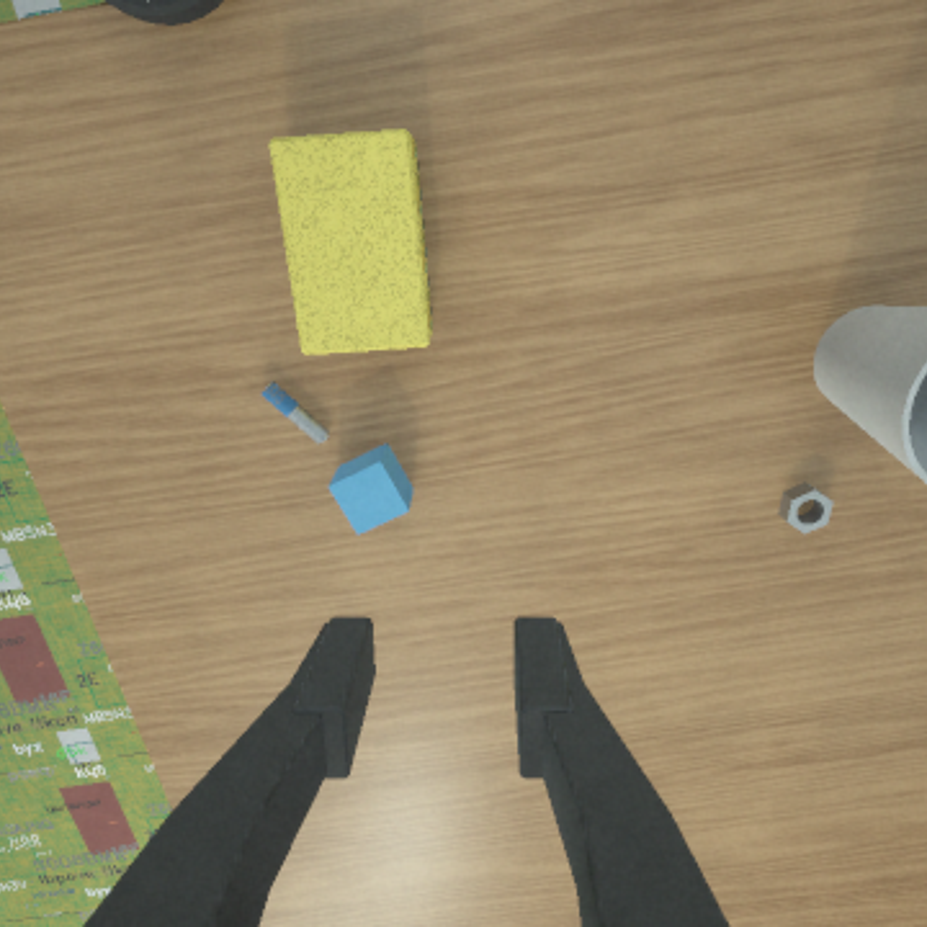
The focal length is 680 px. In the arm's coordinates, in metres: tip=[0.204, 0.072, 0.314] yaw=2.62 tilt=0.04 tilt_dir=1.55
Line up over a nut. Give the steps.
Nut: at (812, 516)
Where the gripper would land: (462, 377)
Error right in the image ≈ 0.218 m
Error up in the image ≈ -0.090 m
Image right, in the arm's axes = (cos(yaw), sin(yaw)) = (cos(2.62), sin(2.62)) = (-0.867, 0.498)
Image up, in the arm's axes = (-sin(yaw), cos(yaw)) = (-0.498, -0.867)
Move = error right * image right + error up * image up = 0.218 * (-0.867, 0.498) + (-0.090) * (-0.498, -0.867) = (-0.144, 0.187) m
Target = tip + move = (0.204, 0.072) + (-0.144, 0.187) = (0.060, 0.259) m
Distance to move = sqrt((-0.144)^2 + 0.187^2) = 0.236 m
Lined up to begin with (within 0.02 m)? 0.236 >= 0.02, so no
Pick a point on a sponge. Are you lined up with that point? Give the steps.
Sponge: at (354, 240)
Where the gripper would land: (462, 377)
Error right in the image ≈ -0.052 m
Error up in the image ≈ 0.079 m
Image right, in the arm's axes = (cos(yaw), sin(yaw)) = (cos(2.62), sin(2.62)) = (-0.867, 0.498)
Image up, in the arm's axes = (-sin(yaw), cos(yaw)) = (-0.498, -0.867)
Move = error right * image right + error up * image up = -0.052 * (-0.867, 0.498) + 0.079 * (-0.498, -0.867) = (0.006, -0.094) m
Target = tip + move = (0.204, 0.072) + (0.006, -0.094) = (0.210, -0.022) m
Distance to move = sqrt(0.006^2 + (-0.094)^2) = 0.094 m
Lined up (within 0.02 m)? 0.094 >= 0.02, so no
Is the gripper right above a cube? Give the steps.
Cube: at (372, 487)
Where the gripper would land: (462, 377)
Error right in the image ≈ -0.052 m
Error up in the image ≈ -0.055 m
Image right, in the arm's axes = (cos(yaw), sin(yaw)) = (cos(2.62), sin(2.62)) = (-0.867, 0.498)
Image up, in the arm's axes = (-sin(yaw), cos(yaw)) = (-0.498, -0.867)
Move = error right * image right + error up * image up = -0.052 * (-0.867, 0.498) + (-0.055) * (-0.498, -0.867) = (0.072, 0.022) m
Target = tip + move = (0.204, 0.072) + (0.072, 0.022) = (0.276, 0.094) m
Distance to move = sqrt(0.072^2 + 0.022^2) = 0.075 m
Lined up (within 0.02 m)? 0.075 >= 0.02, so no
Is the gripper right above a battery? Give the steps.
Battery: at (294, 413)
Where the gripper would land: (462, 377)
Error right in the image ≈ -0.098 m
Error up in the image ≈ -0.018 m
Image right, in the arm's axes = (cos(yaw), sin(yaw)) = (cos(2.62), sin(2.62)) = (-0.867, 0.498)
Image up, in the arm's axes = (-sin(yaw), cos(yaw)) = (-0.498, -0.867)
Move = error right * image right + error up * image up = -0.098 * (-0.867, 0.498) + (-0.018) * (-0.498, -0.867) = (0.094, -0.033) m
Target = tip + move = (0.204, 0.072) + (0.094, -0.033) = (0.298, 0.039) m
Distance to move = sqrt(0.094^2 + (-0.033)^2) = 0.100 m
Lined up (within 0.02 m)? 0.100 >= 0.02, so no
